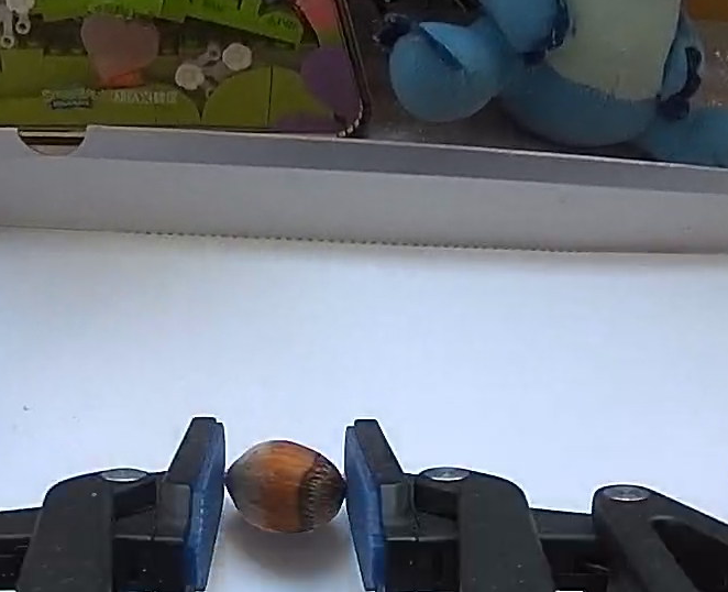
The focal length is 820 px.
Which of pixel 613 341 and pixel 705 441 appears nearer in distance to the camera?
pixel 705 441

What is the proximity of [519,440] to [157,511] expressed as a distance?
0.12 metres

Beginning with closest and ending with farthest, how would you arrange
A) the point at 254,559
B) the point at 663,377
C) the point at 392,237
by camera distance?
the point at 254,559 < the point at 663,377 < the point at 392,237

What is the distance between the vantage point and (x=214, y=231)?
23.9 centimetres

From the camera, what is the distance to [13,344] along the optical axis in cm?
19.7

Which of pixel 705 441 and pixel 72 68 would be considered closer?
pixel 705 441

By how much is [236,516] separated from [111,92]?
0.541 feet

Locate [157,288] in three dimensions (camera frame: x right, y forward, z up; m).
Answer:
(-0.057, 0.222, 0.002)

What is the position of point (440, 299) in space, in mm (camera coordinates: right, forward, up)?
(22, 233, -1)

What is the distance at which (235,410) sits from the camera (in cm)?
19.5

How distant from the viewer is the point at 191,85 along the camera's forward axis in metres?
0.27

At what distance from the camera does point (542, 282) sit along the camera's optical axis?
245 millimetres

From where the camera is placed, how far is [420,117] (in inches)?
11.71

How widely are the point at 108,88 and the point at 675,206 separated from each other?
196 mm

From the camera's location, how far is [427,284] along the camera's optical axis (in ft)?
0.78

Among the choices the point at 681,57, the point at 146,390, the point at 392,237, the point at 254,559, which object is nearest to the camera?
the point at 254,559

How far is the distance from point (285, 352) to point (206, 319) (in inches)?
0.93

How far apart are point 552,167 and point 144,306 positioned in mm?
126

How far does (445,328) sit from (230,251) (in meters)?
0.07

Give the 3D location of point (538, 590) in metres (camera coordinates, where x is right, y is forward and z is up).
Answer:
(0.018, 0.077, -0.029)

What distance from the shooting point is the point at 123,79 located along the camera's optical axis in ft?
0.88

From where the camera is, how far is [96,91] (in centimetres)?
26.9

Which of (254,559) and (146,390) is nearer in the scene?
(254,559)
